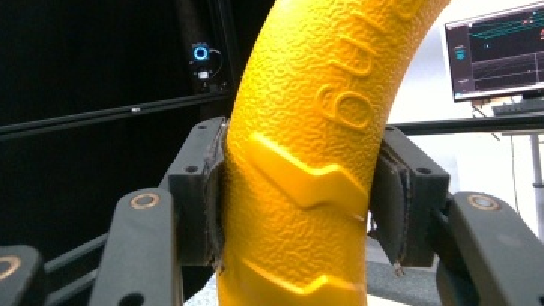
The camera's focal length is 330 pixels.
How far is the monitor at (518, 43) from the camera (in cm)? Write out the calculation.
Physical size ≈ 35.1 cm
Opposite edges: (512, 9), (528, 94)
Size in pixels = √((528 - 512)² + (94 - 9)²) = 86 px
Depth = focal length · physical size / size in pixels = 330 · 35.1 / 86 = 134.7 cm
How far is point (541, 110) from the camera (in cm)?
132.3
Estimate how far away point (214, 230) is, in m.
0.079
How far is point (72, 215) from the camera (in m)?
1.057
